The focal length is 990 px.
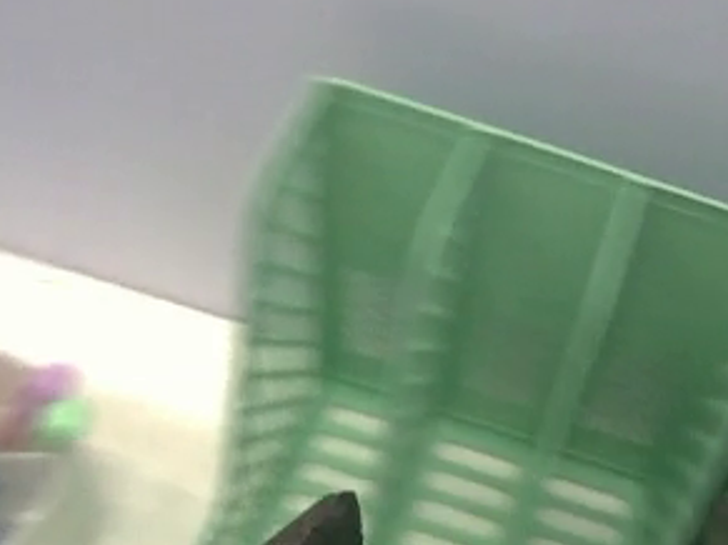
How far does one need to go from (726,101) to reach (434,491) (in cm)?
32.6

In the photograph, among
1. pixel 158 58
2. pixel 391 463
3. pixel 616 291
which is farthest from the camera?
pixel 391 463

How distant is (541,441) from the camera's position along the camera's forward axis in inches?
26.06

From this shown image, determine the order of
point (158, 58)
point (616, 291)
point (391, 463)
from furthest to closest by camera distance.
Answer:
point (391, 463), point (158, 58), point (616, 291)

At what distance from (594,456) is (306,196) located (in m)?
0.282

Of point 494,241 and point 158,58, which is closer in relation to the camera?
point 494,241

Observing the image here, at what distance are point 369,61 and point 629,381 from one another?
23.9 centimetres

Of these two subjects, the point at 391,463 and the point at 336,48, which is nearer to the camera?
the point at 336,48

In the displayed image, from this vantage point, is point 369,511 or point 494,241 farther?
point 369,511

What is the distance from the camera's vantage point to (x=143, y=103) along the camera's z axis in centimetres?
61.1

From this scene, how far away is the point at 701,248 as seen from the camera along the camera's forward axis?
476 millimetres

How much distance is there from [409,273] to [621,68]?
17.5cm

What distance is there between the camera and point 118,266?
2.431 feet

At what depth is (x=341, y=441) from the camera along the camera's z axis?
0.678m

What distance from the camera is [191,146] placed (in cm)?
62.3

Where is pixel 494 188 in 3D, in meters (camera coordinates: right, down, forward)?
(0.067, -0.042, 0.502)

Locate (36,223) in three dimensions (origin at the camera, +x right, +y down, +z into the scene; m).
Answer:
(-0.222, -0.031, 0.736)

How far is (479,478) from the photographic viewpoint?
2.170 ft

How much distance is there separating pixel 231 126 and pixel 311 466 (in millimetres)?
227

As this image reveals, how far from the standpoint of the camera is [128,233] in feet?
2.324

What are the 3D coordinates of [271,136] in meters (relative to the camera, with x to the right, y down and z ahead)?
(-0.050, -0.077, 0.593)

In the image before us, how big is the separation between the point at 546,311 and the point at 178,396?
277 mm

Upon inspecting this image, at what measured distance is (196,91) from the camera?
58.9 cm
